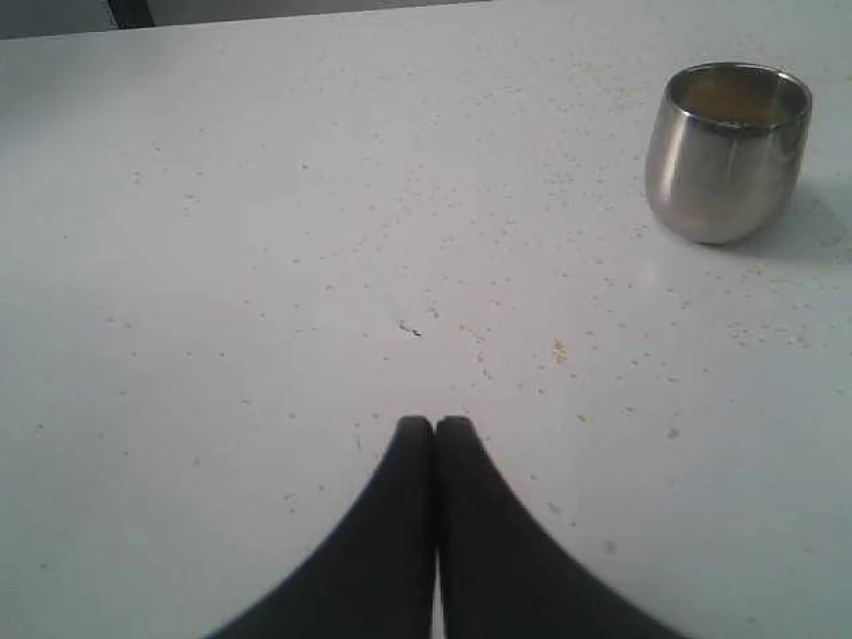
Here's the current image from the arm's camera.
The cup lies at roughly 0.310 m from the camera.
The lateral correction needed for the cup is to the right.
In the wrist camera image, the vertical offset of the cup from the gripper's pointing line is 0.025 m up.
